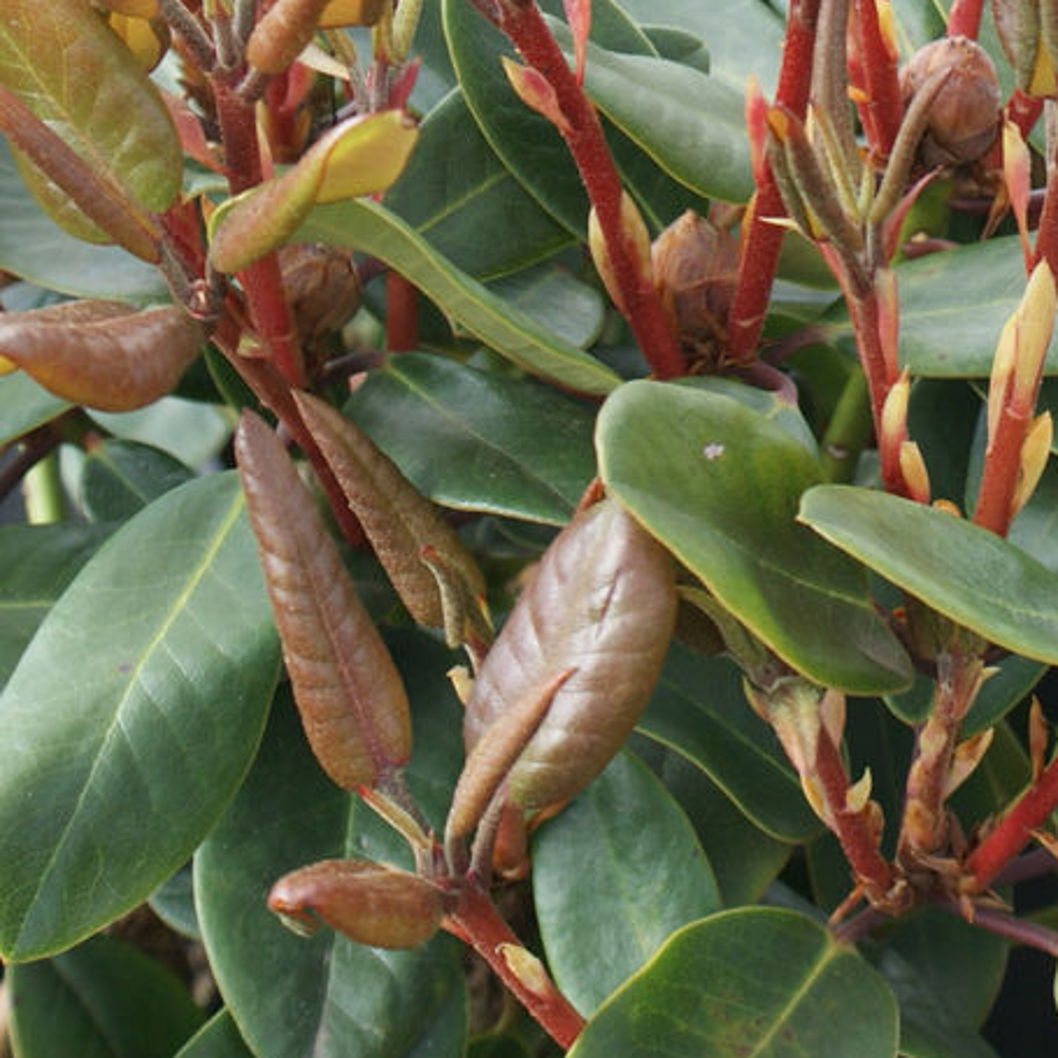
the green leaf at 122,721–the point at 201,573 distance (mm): 38
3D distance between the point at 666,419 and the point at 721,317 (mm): 75
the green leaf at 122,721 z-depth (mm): 683
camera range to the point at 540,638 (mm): 655
